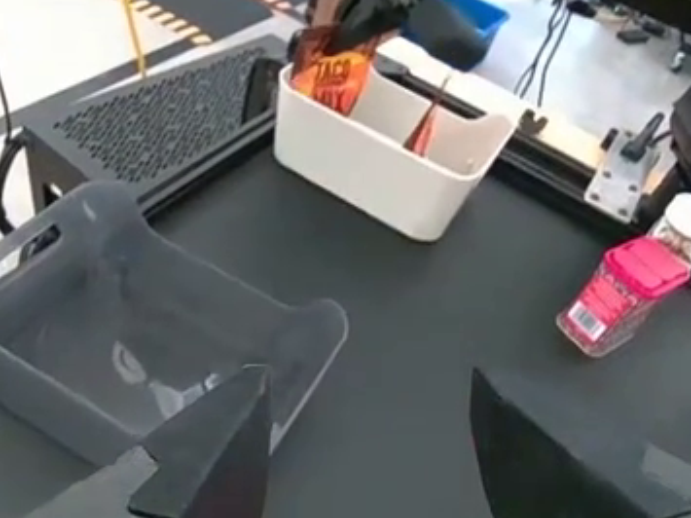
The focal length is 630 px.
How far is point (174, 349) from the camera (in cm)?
43.6
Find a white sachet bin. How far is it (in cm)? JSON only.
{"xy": [339, 150], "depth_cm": 54.4}
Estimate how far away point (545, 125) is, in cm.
75.3
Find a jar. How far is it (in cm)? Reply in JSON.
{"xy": [643, 269], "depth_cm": 47.3}
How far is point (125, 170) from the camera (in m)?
0.96
